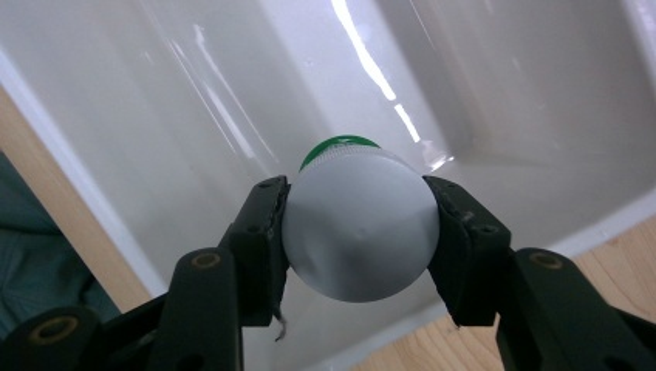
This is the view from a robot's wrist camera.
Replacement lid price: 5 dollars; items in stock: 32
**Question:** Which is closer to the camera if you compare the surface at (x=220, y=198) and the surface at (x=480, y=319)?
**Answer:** The surface at (x=480, y=319)

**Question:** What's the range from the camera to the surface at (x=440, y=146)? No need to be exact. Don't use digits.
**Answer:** Two hundred twenty-nine millimetres

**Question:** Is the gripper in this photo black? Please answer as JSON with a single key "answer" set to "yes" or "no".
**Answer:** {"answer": "yes"}

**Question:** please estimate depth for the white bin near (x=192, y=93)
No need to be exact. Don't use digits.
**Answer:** Two hundred twenty-five millimetres

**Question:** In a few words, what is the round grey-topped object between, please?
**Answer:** The two black gripper fingers

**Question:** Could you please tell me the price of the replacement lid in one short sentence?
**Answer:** The replacement lid costs 5 dollars.

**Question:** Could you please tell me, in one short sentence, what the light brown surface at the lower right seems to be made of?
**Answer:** It seems to be made of wood or a wood-like material.

